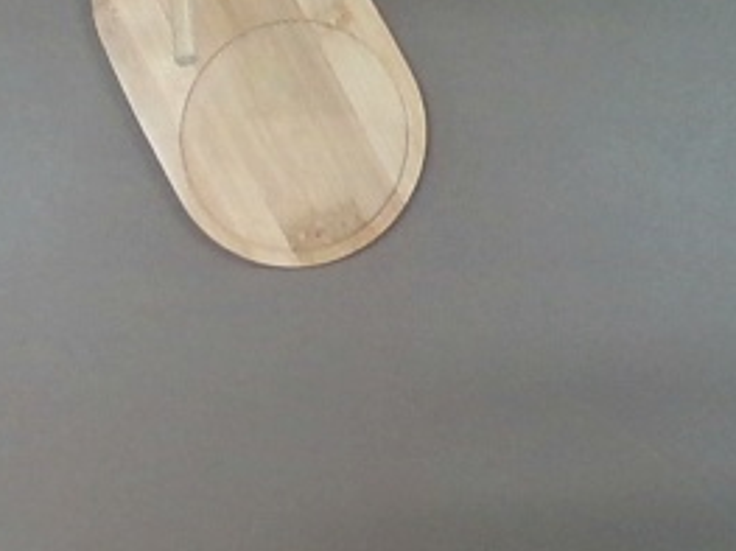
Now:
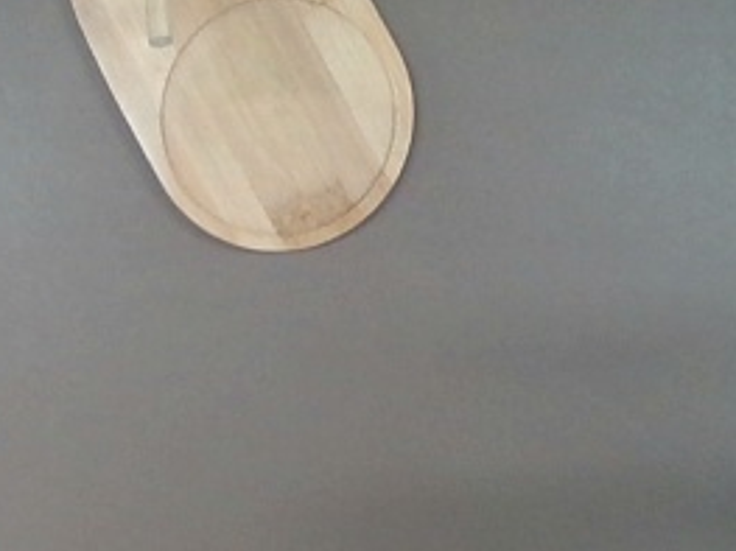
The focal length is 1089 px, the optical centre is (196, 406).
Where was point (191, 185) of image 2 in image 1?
[209, 202]
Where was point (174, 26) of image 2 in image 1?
[198, 47]
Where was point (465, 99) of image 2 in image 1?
[476, 122]
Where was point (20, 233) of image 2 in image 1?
[41, 246]
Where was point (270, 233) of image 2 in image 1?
[284, 249]
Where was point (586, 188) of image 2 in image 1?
[593, 210]
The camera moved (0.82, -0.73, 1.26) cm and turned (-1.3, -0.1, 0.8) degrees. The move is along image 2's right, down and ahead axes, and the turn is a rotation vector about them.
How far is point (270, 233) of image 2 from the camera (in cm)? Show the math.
In image 1: (284, 249)
Lens distortion: small
Corrected for the turn = (284, 249) rotated by (1.3, 0.1, -0.8) degrees = (284, 222)
Shift in x = 284 − 270 = 14 px
Pixels from centre = 284 − 196 = 88 px
Depth = (focal length × move right − pixels from centre × move ahead) ÷ shift = (1089 × 0.82 − 88 × 1.26) ÷ 14 = (892.98 − 110.88) ÷ 14 = 782.1 ÷ 14 = 55.9 cm
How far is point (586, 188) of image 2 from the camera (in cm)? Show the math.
In image 1: (593, 210)
Lens distortion: small
Corrected for the turn = (593, 210) rotated by (1.3, 0.1, -0.8) degrees = (594, 179)
Shift in y = 179 − 188 = -9 px, too small to triangulate
Estimated depth ≈ 56.7 cm
